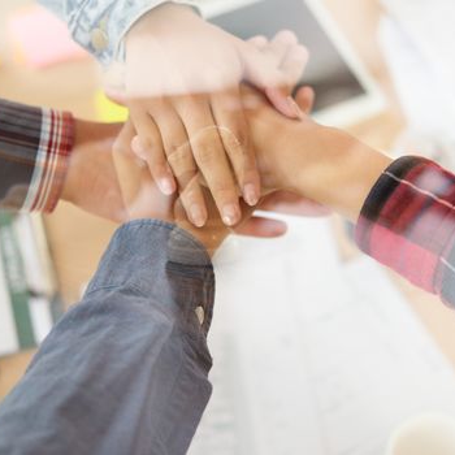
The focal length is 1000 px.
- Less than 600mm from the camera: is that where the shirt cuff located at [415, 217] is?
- no
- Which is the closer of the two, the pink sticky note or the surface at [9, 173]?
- the surface at [9, 173]
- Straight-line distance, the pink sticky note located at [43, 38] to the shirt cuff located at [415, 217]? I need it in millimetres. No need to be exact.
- ~574mm
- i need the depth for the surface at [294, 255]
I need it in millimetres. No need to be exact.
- ~1072mm
